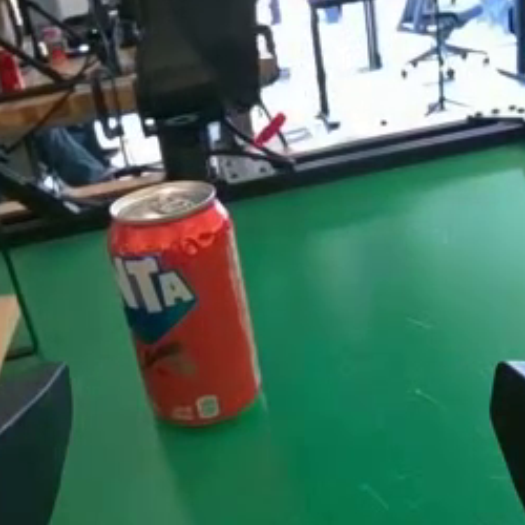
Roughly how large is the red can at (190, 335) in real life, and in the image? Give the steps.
True size: about 12.9 cm
Endpoints: (160, 183), (207, 422)
Apparent size = sqrt((207 - 160)^2 + (422 - 183)^2) = 244 px
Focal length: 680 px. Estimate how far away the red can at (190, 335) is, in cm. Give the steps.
Distance = focal length * true size / apparent size = 680 * 12.9 / 244 = 36.0 cm
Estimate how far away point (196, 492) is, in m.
0.32
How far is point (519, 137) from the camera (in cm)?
70.1
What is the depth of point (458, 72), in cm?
370.7
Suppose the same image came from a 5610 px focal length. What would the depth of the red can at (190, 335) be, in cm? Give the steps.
Distance = focal length * true size / apparent size = 5610 * 12.9 / 244 = 296.6 cm
